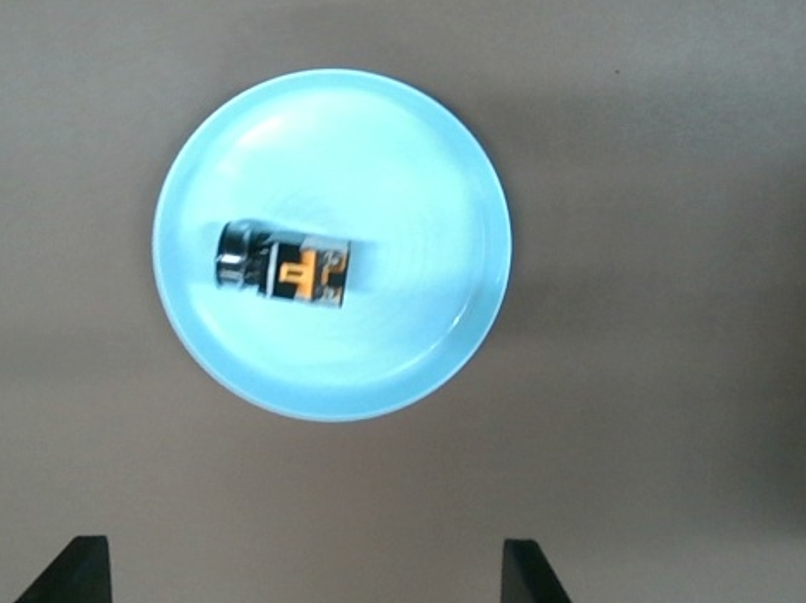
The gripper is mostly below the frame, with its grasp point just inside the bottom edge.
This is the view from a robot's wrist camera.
- How far must the fingertips go to be at the blue plate located at (344, 153)? In millimetres, please. Answer in JSON.
- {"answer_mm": 233}
